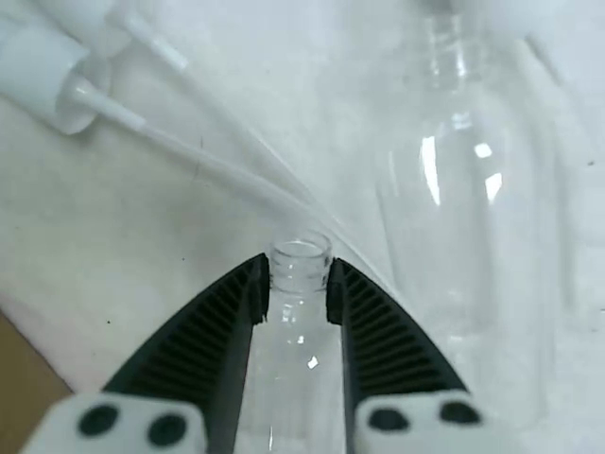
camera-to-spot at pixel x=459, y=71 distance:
12.1 cm
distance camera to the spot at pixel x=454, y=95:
12.4 cm
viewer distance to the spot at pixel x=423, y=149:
13.1 cm
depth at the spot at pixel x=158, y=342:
9.7 cm
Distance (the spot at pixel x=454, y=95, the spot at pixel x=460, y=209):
3.6 cm
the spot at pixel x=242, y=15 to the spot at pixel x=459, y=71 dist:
6.3 cm
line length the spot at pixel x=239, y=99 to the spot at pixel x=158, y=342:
7.3 cm
